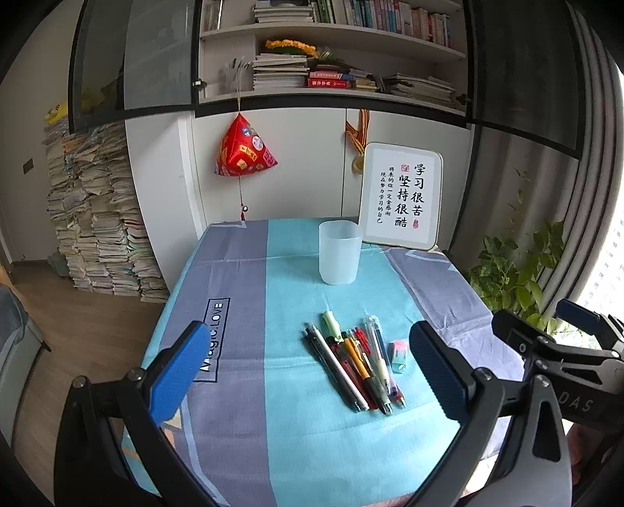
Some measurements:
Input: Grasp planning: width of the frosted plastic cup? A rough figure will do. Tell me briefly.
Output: roughly 7 cm
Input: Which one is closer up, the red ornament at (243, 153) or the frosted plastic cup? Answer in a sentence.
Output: The nearer one is the frosted plastic cup.
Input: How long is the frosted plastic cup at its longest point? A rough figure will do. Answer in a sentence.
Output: It measures roughly 11 cm.
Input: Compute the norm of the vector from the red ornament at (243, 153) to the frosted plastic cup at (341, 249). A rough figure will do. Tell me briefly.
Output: 42 cm or so.
